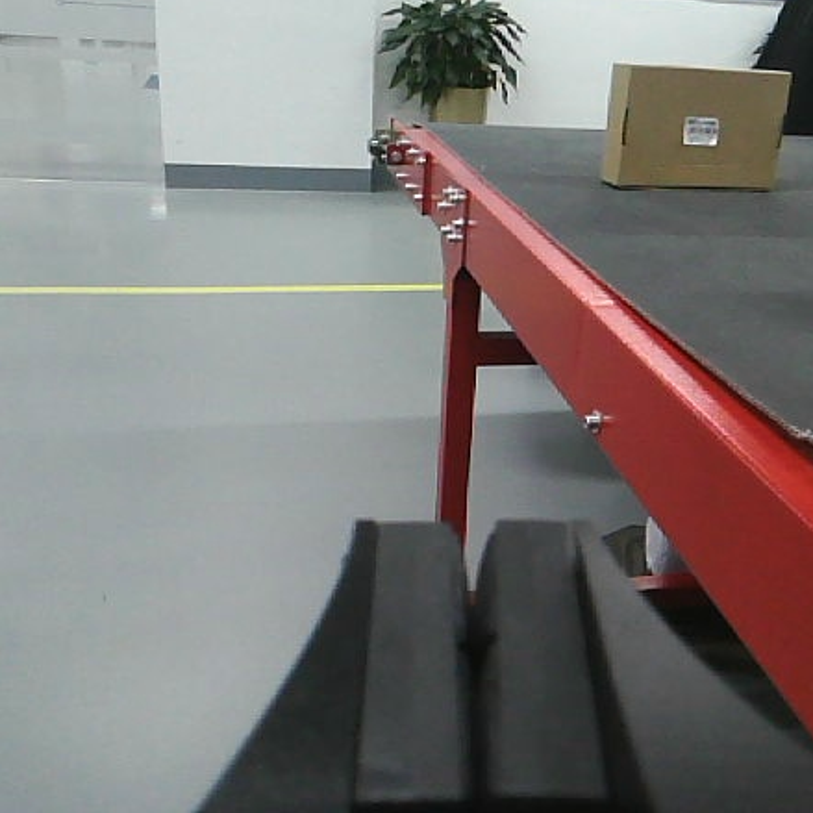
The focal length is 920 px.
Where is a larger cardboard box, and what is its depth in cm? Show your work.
Position in the image: (687, 126)
Edge pixels: (608, 124), (780, 132)
Span in the image = sqrt((780 - 608)^2 + (132 - 124)^2) = 172 px
True span ≈ 19.5 cm
Depth = focal length * true span / span in the image = 920 * 19.5 / 172 = 104.3 cm
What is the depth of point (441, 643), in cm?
9.4
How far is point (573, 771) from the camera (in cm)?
8.1
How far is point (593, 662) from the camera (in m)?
0.09
